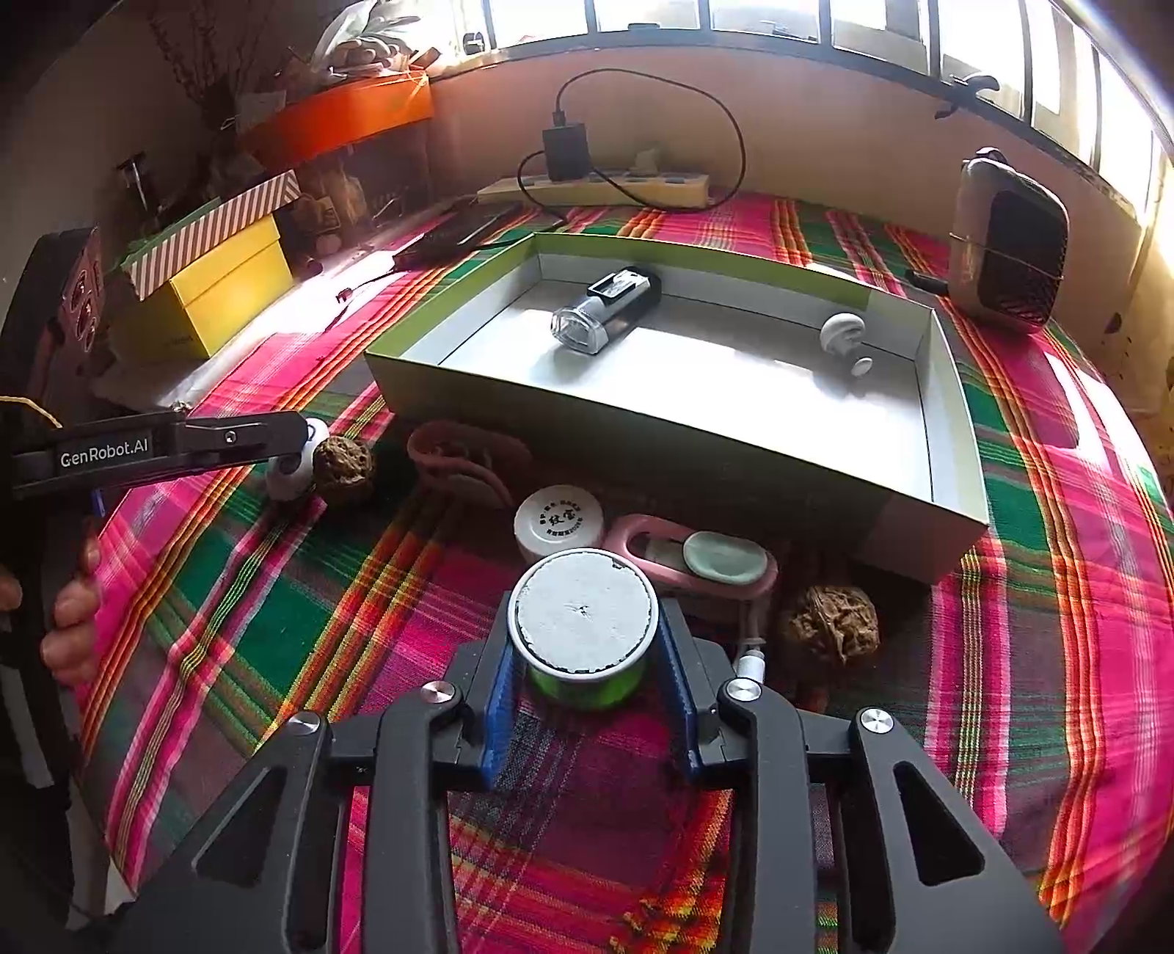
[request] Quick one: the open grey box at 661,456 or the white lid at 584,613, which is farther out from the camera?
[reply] the open grey box
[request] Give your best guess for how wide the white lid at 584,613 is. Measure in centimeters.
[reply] 3.4 cm
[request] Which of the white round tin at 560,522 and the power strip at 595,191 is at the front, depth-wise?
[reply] the white round tin
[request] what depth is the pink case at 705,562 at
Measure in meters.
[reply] 0.115 m
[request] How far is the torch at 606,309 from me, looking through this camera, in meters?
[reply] 0.205 m
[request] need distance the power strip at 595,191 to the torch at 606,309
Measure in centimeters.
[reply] 29.7 cm
